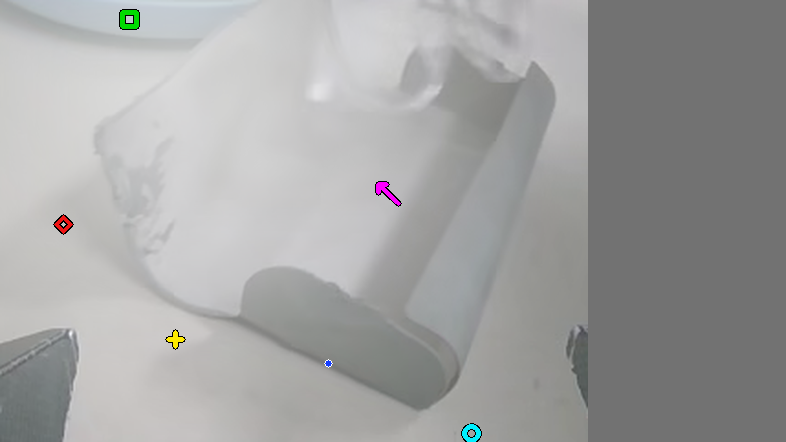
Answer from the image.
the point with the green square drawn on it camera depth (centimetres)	27.5
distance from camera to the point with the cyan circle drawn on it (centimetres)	16.6
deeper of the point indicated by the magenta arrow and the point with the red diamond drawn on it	point indicated by the magenta arrow
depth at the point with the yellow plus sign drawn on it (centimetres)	17.5
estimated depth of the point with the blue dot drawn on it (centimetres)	17.7
